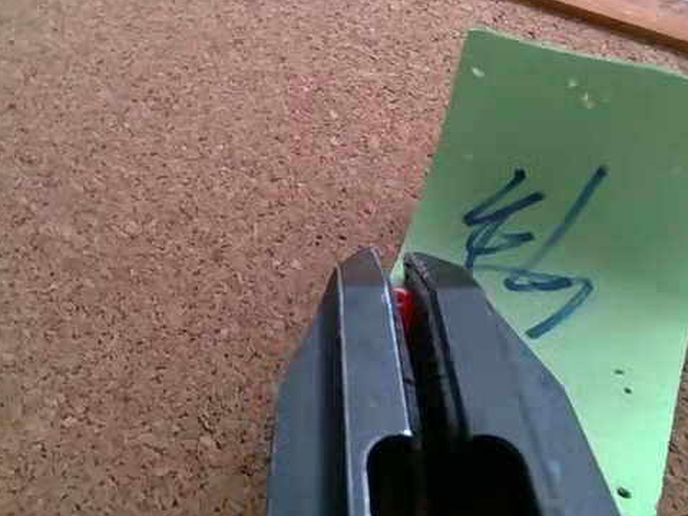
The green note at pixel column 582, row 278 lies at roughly 10cm from the camera.
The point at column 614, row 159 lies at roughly 10cm from the camera.
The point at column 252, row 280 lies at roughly 11cm from the camera.
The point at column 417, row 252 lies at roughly 10cm from the camera.
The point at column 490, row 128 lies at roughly 10cm from the camera.
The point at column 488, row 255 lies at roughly 11cm from the camera.
